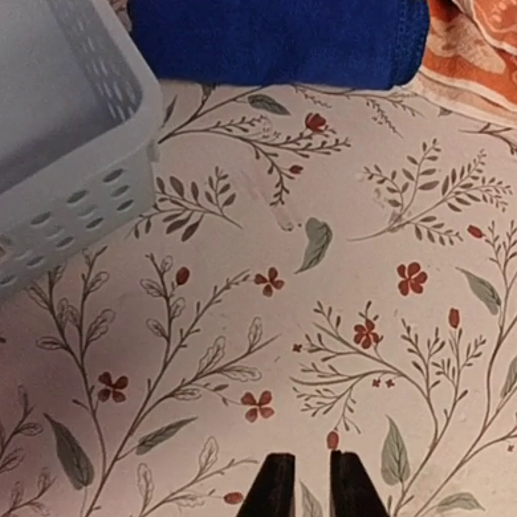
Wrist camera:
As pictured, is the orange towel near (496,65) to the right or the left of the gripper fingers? right
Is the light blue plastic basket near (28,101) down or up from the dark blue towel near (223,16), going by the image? down
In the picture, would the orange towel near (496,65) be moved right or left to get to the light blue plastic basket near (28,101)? left
